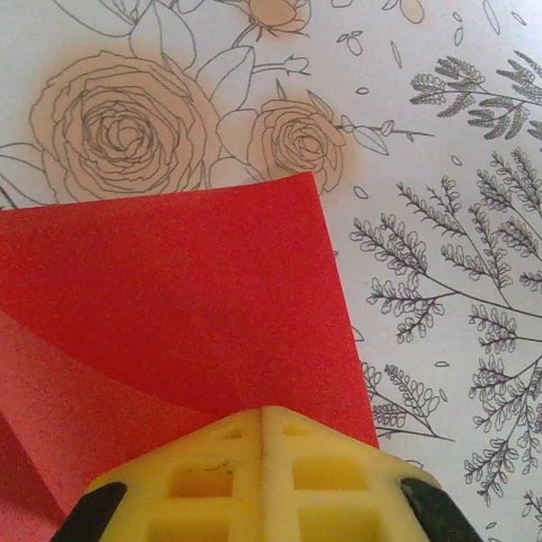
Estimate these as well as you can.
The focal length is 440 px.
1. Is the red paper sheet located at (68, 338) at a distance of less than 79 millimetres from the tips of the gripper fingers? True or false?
True.
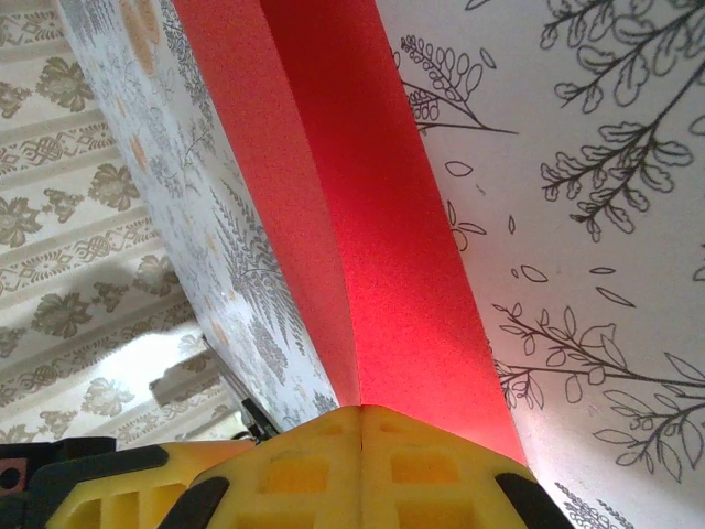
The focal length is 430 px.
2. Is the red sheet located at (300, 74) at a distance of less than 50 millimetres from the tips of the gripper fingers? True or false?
False.
